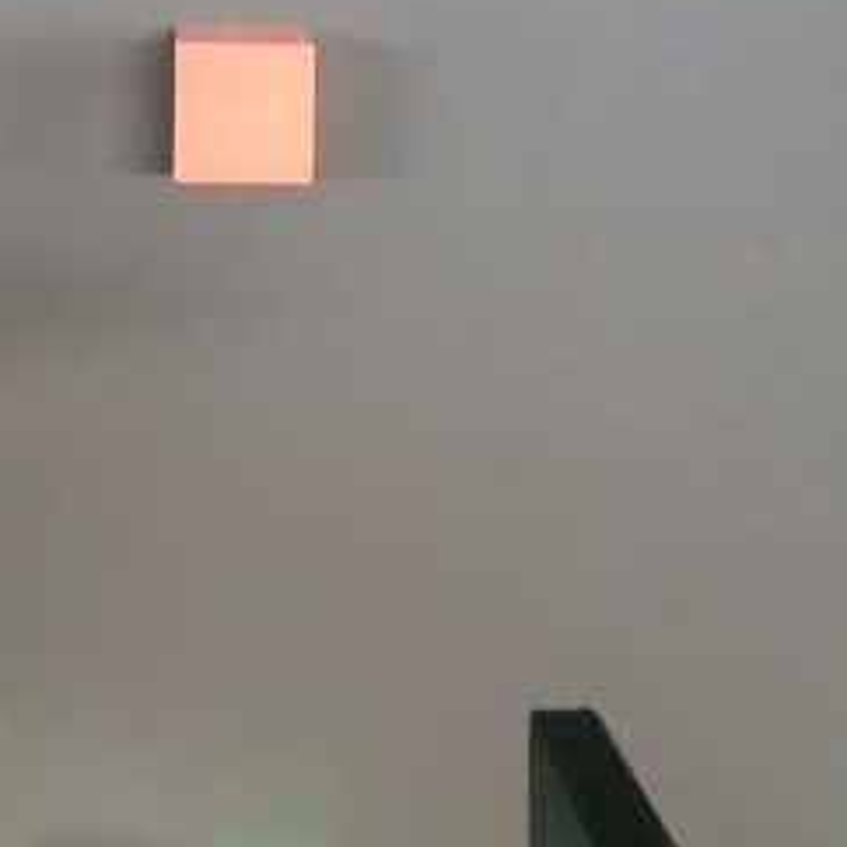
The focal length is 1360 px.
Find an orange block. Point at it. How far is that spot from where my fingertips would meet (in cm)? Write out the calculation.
Where the fingertips would meet: pixel (133, 733), depth: about 16.4 cm
Orange block: pixel (239, 75), depth: about 57.1 cm
Ahead = object depth - fingertip depth = 57.1 - 16.4 = 40.7 cm
Right of the fingertips: about 1.8 cm
Down from the fingertips: about -12.9 cm
Straight-line distance = sqrt(ahead^2 + right^2 + down^2) = sqrt(40.7^2 + 1.8^2 + (-12.9)^2) = 42.7 cm
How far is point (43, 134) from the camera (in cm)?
64.4
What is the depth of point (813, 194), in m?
0.648
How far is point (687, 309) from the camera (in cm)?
66.5
